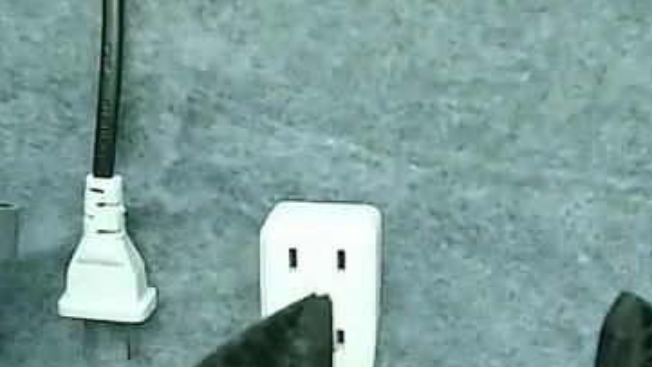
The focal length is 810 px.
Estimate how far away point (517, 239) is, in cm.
22.4
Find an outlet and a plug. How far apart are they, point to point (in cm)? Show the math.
Outlet: at (316, 244), depth ≈ 20.3 cm
Plug: at (109, 290), depth ≈ 21.6 cm
Difference across the image ≈ 5.8 cm
Depth difference = 21.6 - 20.3 = 1.3 cm
Total distance = √(difference across the image² + depth difference²) = √(5.8² + 1.3²) = 5.9 cm
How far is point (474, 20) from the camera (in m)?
0.21
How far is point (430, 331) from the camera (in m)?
0.23
